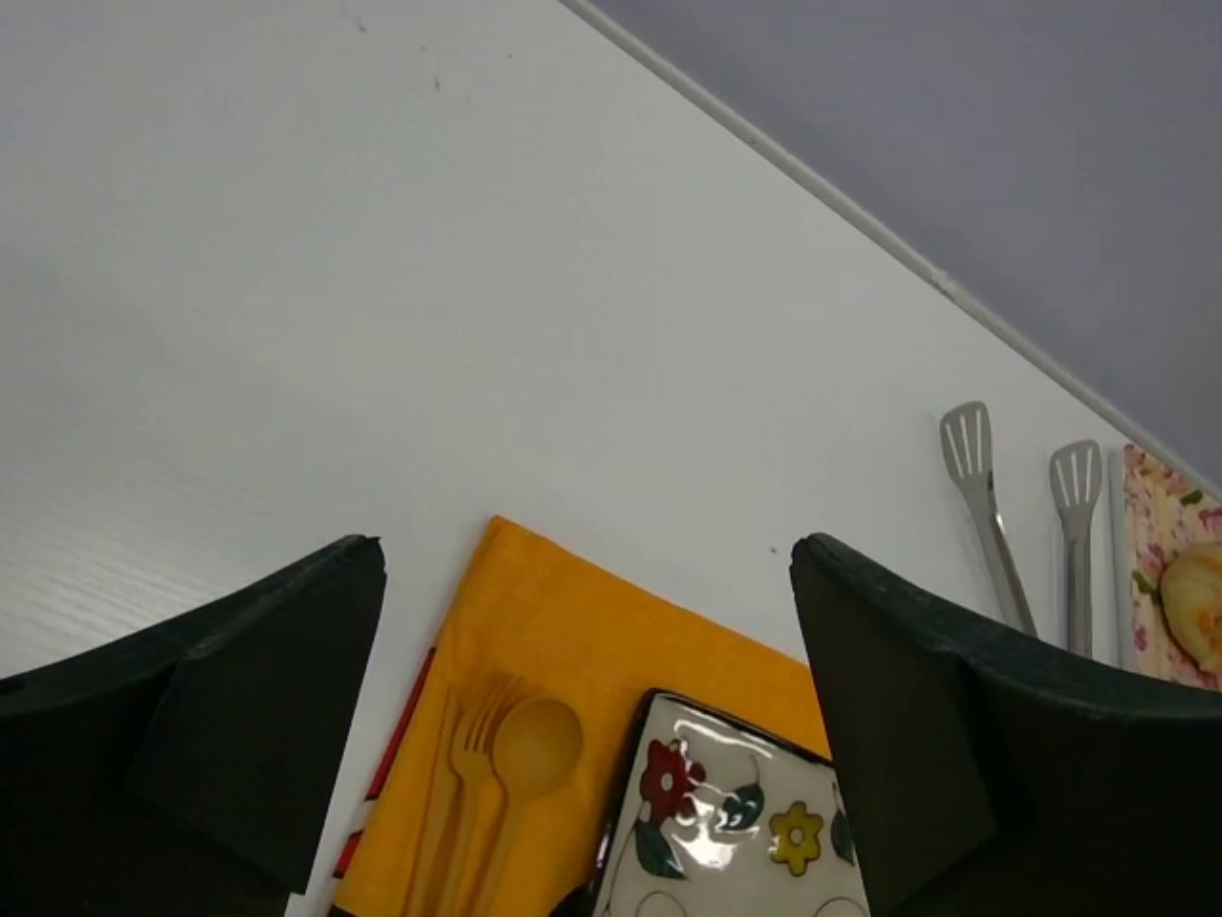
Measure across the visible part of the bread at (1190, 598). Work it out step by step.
Real span ≈ 9.0 cm
Endpoints: (1190, 549), (1190, 656)
Span in pixels = 656 - 549 = 107 px
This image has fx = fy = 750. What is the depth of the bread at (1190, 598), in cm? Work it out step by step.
Depth = focal length * real span / span in pixels = 750 * 9.0 / 107 = 63.1 cm
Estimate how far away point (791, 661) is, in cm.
41.8
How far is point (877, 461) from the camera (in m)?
0.516
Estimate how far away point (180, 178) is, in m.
0.345
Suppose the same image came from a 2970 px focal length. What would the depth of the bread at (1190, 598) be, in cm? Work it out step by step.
Depth = focal length * real span / span in pixels = 2970 * 9.0 / 107 = 249.8 cm
